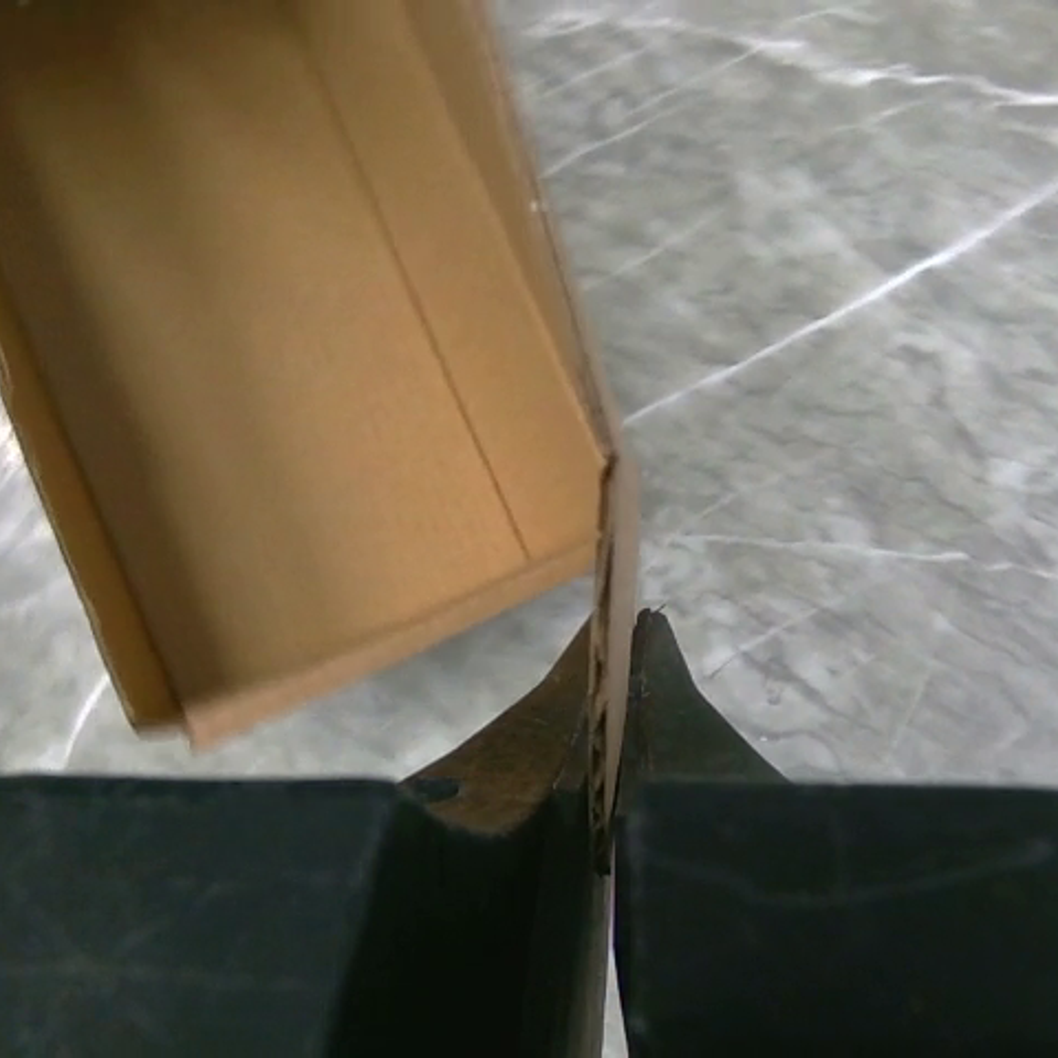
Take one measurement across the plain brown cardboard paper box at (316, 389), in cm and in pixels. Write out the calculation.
Actual size ~ 14.8 cm
Edges: (3, 389), (602, 389)
Size in the image = 602 - 3 = 599 px
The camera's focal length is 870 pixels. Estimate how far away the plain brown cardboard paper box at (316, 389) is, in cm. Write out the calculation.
Depth = focal length * actual size / size in the image = 870 * 14.8 / 599 = 21.5 cm
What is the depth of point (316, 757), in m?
0.239
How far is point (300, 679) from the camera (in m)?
0.230
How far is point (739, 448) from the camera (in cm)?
25.5
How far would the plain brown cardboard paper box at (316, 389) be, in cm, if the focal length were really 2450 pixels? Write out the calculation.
Depth = focal length * actual size / size in the image = 2450 * 14.8 / 599 = 60.5 cm
